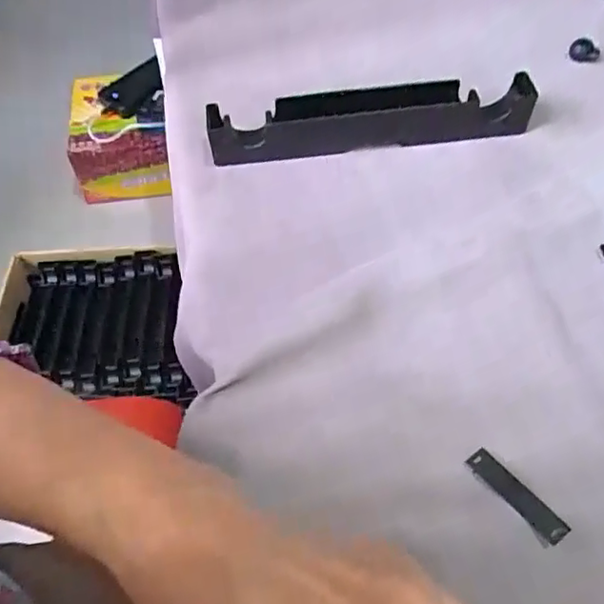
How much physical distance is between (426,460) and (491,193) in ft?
0.540

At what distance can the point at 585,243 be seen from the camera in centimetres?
32.8

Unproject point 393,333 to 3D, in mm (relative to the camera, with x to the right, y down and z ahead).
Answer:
(45, 16, 300)

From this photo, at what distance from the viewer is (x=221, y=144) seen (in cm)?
36.5

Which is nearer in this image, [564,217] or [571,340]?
[571,340]

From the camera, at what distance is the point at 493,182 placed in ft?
1.168

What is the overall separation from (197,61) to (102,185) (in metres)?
0.688

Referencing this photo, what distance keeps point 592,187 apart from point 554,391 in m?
0.137

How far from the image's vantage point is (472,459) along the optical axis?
0.862 ft

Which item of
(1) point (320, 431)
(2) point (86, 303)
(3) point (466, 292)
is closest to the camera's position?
(1) point (320, 431)

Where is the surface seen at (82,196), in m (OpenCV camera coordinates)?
(-0.390, -0.187, 1.076)

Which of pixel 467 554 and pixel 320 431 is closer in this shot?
pixel 467 554

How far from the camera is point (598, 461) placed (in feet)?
0.860

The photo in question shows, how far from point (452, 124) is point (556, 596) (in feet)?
0.863

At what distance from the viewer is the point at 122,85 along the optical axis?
3.541 feet

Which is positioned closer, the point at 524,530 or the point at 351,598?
the point at 351,598

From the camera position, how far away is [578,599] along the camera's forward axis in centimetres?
23.7

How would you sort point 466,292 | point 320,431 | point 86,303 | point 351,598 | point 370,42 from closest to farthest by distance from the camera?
point 351,598 < point 320,431 < point 466,292 < point 370,42 < point 86,303

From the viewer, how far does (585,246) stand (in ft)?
1.075

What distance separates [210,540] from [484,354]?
16.5 cm

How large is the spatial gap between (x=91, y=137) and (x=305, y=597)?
987mm

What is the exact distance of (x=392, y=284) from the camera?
0.313 metres

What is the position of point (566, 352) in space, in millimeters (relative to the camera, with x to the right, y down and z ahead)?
(128, 24, 294)
